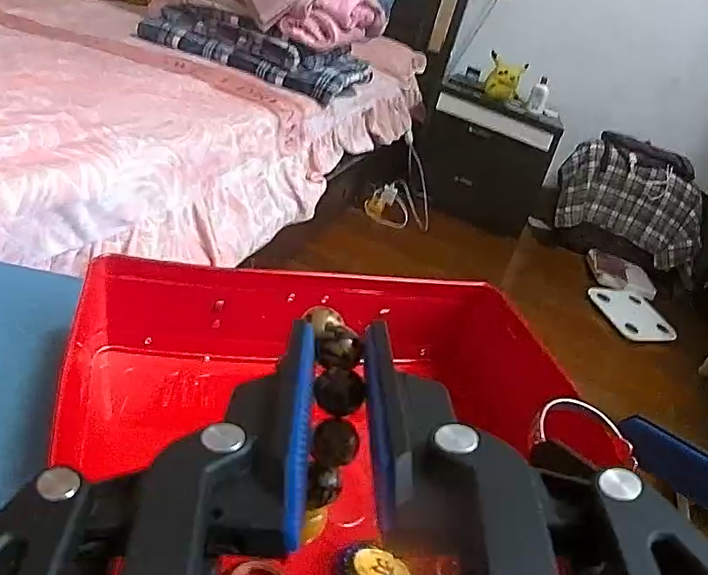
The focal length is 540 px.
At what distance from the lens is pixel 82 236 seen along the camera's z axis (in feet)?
1.961

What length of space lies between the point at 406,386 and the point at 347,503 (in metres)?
0.186

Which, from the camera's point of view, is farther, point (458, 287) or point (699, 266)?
point (699, 266)

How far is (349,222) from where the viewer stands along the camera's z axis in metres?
1.757

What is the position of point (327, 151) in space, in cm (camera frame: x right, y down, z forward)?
(-6.8, -34.6, 133.2)

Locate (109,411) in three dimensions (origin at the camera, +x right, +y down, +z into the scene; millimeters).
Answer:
(-129, 70, 260)

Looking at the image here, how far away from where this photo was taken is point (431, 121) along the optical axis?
1.904 m

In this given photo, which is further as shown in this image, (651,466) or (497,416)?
(497,416)

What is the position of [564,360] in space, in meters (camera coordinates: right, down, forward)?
(0.577, 0.215, 1.391)

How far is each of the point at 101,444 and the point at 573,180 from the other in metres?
2.038

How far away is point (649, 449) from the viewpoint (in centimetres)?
17.6

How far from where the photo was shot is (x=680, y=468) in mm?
162

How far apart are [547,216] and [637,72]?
0.754m

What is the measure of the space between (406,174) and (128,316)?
5.884ft

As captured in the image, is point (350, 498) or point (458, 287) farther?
point (458, 287)

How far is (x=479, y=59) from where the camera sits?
2.122 metres

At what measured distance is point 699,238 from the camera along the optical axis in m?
1.867

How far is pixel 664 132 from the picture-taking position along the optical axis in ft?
6.526

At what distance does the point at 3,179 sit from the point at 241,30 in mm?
875

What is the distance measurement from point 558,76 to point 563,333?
119.2cm

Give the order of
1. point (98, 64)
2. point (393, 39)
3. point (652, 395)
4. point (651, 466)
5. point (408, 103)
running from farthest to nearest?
point (393, 39) > point (408, 103) > point (652, 395) > point (98, 64) > point (651, 466)

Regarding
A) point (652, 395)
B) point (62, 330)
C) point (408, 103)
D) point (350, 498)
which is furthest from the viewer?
point (408, 103)

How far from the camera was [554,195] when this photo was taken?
2180 millimetres
